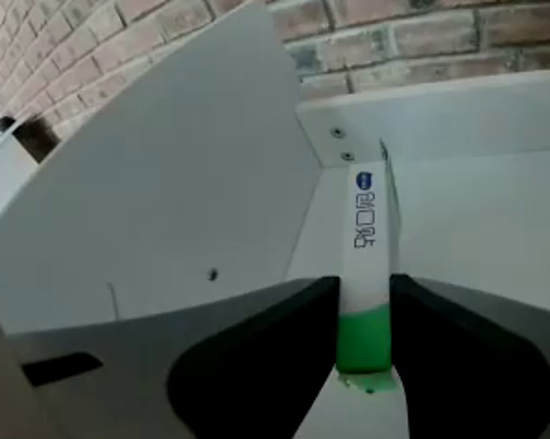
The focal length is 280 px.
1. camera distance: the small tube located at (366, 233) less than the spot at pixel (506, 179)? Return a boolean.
True
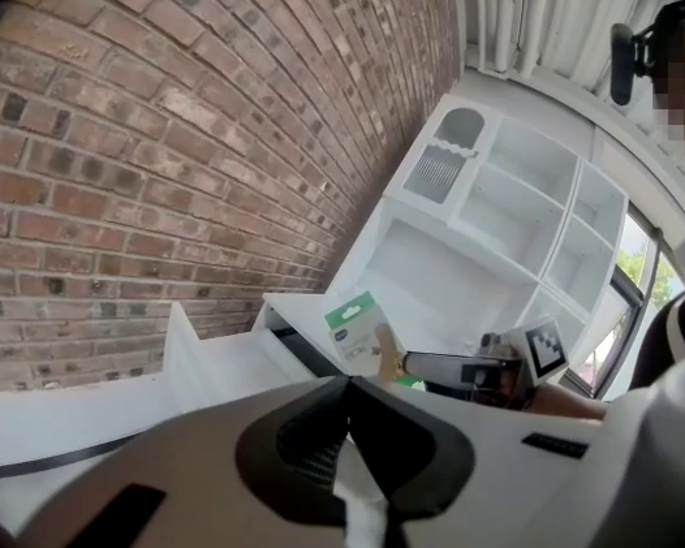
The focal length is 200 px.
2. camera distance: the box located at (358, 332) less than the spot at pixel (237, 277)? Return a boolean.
True
